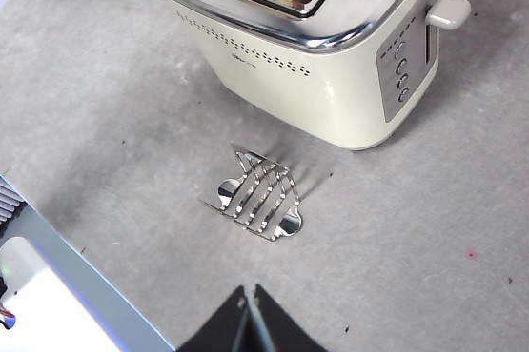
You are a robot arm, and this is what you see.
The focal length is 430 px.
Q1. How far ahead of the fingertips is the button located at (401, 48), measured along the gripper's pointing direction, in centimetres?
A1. 26.7 cm

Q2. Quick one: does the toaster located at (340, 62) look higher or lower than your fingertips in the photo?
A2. higher

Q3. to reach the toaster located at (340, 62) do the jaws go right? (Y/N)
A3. Y

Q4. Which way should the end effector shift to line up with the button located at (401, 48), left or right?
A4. right

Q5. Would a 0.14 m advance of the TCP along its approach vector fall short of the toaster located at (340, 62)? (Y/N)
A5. Y

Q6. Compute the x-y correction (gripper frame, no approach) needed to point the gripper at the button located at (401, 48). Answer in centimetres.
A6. right: 12.2 cm and up: 7.1 cm

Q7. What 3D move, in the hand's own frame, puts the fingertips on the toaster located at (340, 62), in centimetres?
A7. right: 6.8 cm, up: 6.1 cm and forward: 23.9 cm

